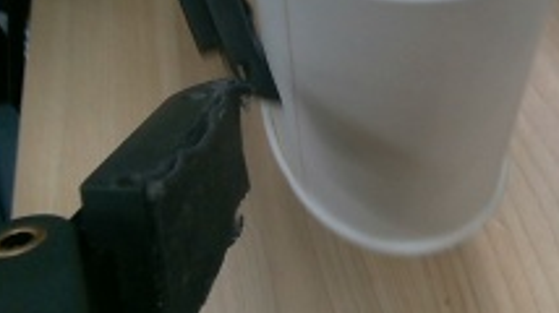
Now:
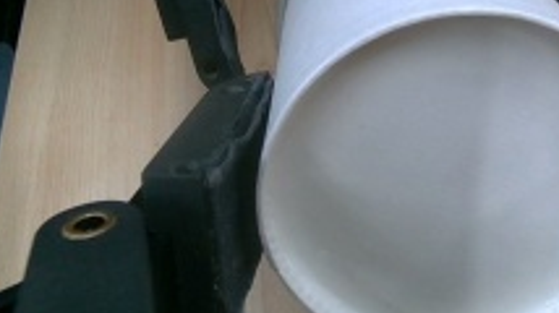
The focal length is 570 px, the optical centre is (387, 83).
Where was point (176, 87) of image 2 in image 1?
hidden
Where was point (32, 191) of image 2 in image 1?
hidden
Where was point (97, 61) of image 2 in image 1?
[100, 110]
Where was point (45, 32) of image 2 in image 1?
[47, 88]
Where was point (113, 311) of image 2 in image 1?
on the gripper
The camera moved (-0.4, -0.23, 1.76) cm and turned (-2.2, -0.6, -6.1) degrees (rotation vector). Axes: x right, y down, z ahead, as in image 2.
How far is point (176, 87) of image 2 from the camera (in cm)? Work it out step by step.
Same point in image 1: hidden, so can't triangulate
Depth ≈ 25.7 cm
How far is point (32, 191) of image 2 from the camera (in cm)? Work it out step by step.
Same point in image 1: hidden, so can't triangulate
Depth ≈ 24.0 cm
